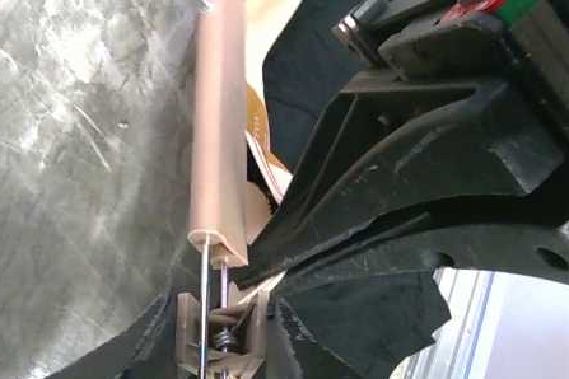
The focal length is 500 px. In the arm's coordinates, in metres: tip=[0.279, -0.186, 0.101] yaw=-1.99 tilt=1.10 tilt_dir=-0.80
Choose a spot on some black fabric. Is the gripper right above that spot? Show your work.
Black fabric: pixel (372, 321)
Where the gripper would land: (225, 306)
Offset right in the image ≈ 0.172 m
Offset up in the image ≈ -0.013 m
Image right, in the arm's axes = (cos(yaw), sin(yaw)) = (cos(-1.99), sin(-1.99)) = (-0.407, -0.913)
Image up, in the arm's axes = (-sin(yaw), cos(yaw)) = (0.913, -0.407)
Move = offset right × image right + offset up × image up = 0.172 × (-0.407, -0.913) + (-0.013) × (0.913, -0.407) = (-0.082, -0.152) m
Goal = tip + move = (0.279, -0.186) + (-0.082, -0.152) = (0.197, -0.338) m
Length of the move = √((-0.082)² + (-0.152)²) = 0.173 m
Lined up (within 0.02 m)? 0.173 ≥ 0.02, so no
